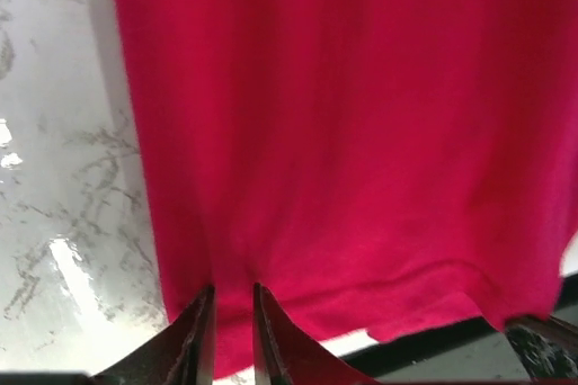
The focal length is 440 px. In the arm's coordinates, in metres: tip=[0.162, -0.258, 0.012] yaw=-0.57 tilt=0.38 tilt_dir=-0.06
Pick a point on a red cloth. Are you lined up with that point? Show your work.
Red cloth: at (354, 141)
Where the gripper would land: (229, 295)
Offset right in the picture ≈ 0.038 m
Offset up in the picture ≈ 0.052 m
Picture right, in the arm's axes = (cos(yaw), sin(yaw)) = (cos(-0.57), sin(-0.57)) = (0.842, -0.540)
Picture up, in the arm's axes = (-sin(yaw), cos(yaw)) = (0.540, 0.842)
Move = offset right * picture right + offset up * picture up = 0.038 * (0.842, -0.540) + 0.052 * (0.540, 0.842) = (0.060, 0.023) m
New position = tip + move = (0.162, -0.258) + (0.060, 0.023) = (0.222, -0.235) m
Distance to move = sqrt(0.060^2 + 0.023^2) = 0.064 m
Lined up (within 0.02 m)? 0.064 >= 0.02, so no
